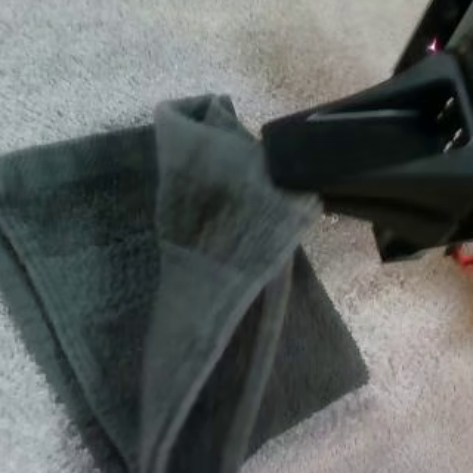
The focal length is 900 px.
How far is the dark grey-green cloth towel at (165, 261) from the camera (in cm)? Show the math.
Real size ≈ 14.1 cm
Edges: (91, 136), (269, 437)
Size in pixels = √((269 − 91)² + (437 − 136)²) = 350 px
Distance = focal length × real size ÷ size in pixels = 900 × 14.1 ÷ 350 = 36.3 cm
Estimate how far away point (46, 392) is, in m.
0.317
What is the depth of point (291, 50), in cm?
46.5
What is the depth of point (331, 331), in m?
0.417
